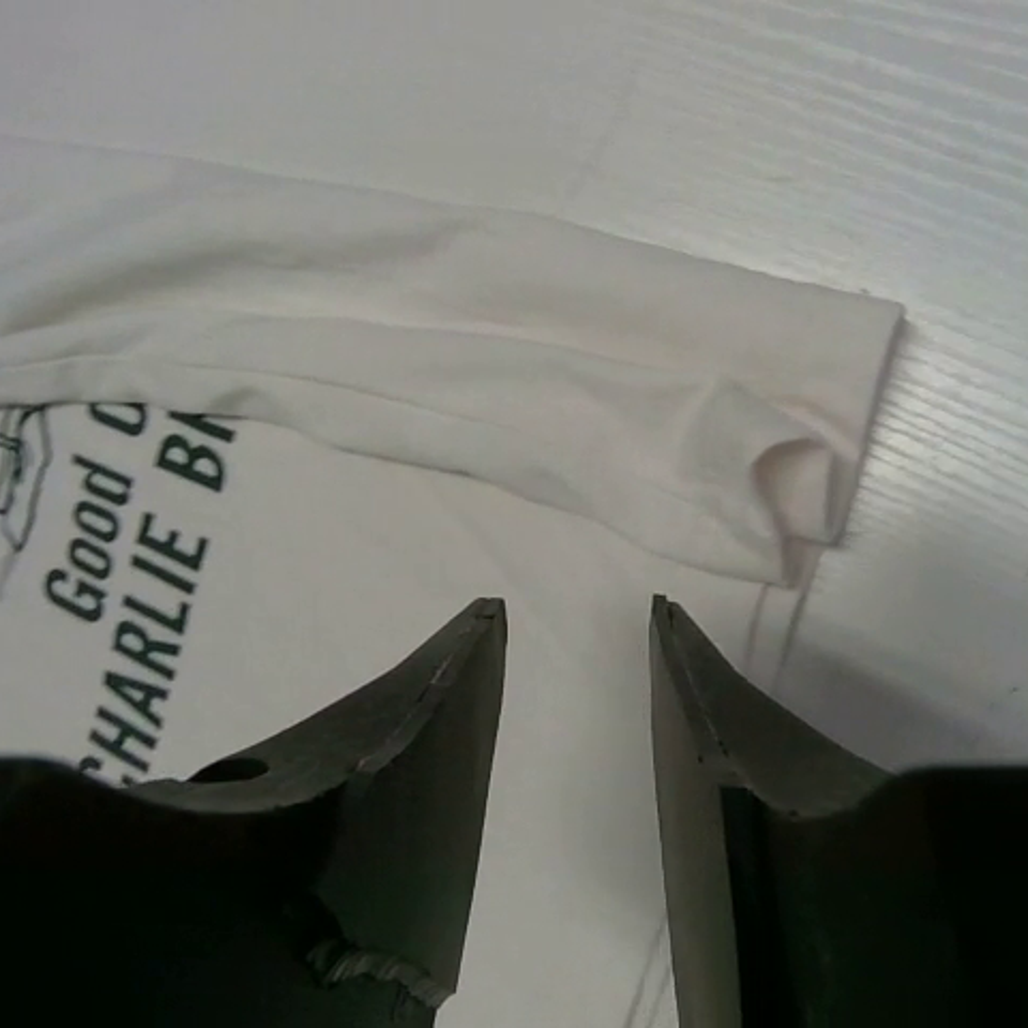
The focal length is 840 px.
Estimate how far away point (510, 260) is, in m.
0.234
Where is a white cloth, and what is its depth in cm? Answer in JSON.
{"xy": [660, 395], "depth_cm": 21.6}
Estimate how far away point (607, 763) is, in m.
0.227
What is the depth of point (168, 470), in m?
0.283
